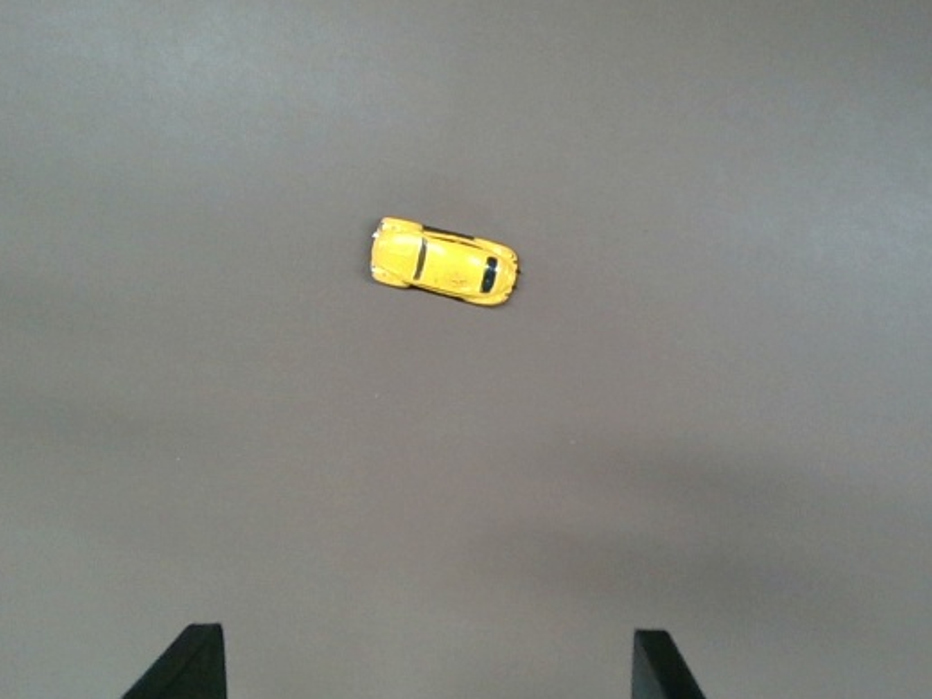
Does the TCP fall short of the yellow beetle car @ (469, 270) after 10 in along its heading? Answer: yep
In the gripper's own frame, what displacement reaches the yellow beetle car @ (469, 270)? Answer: 0.3 in to the right, 4.2 in up, 13.4 in forward
